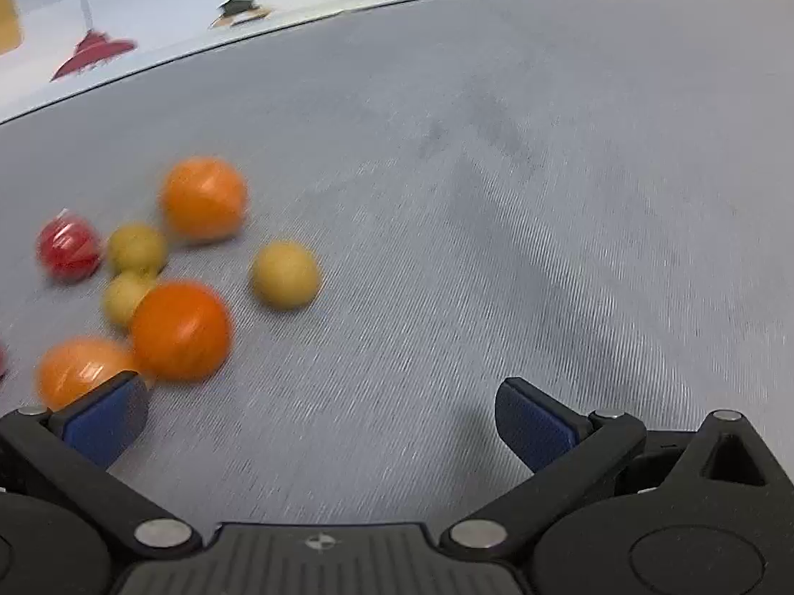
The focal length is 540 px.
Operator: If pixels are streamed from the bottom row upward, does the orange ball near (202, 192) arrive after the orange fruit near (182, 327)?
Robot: Yes.
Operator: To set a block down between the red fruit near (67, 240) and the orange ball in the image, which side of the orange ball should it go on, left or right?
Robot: Left.
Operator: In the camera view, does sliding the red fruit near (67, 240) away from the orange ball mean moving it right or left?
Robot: Left.
